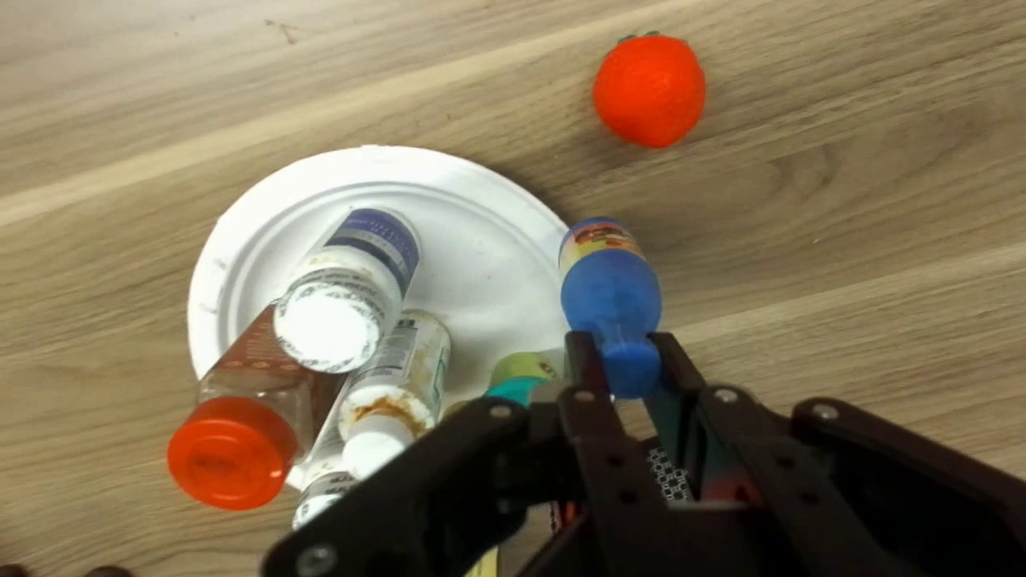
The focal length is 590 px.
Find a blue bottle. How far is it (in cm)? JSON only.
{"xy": [611, 292], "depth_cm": 18.7}
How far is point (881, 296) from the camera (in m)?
0.307
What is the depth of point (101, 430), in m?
0.344
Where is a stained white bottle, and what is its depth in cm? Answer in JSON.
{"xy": [404, 360], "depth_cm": 26.1}
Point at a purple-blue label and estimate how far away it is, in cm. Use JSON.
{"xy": [375, 240], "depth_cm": 24.9}
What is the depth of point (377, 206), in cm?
28.1
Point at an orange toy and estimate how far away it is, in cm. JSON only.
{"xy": [650, 90], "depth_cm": 22.5}
